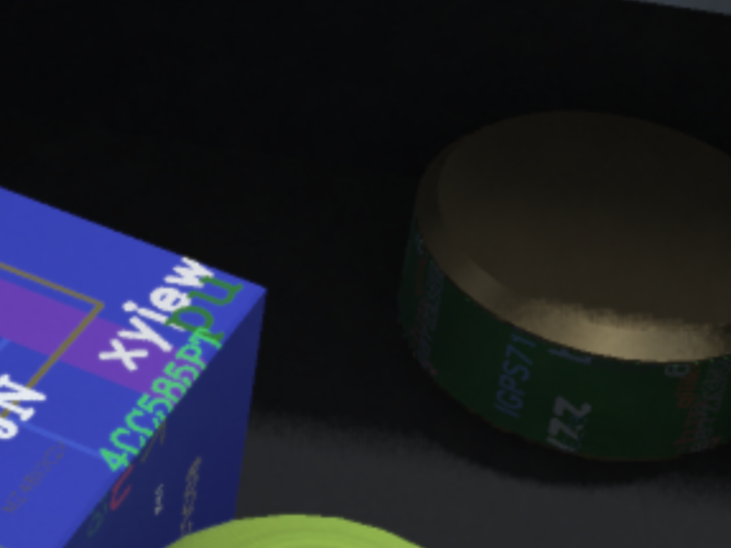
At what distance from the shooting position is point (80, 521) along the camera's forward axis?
1.118 feet

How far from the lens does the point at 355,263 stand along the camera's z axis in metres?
0.512

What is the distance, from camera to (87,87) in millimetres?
533

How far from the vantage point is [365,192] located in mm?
534
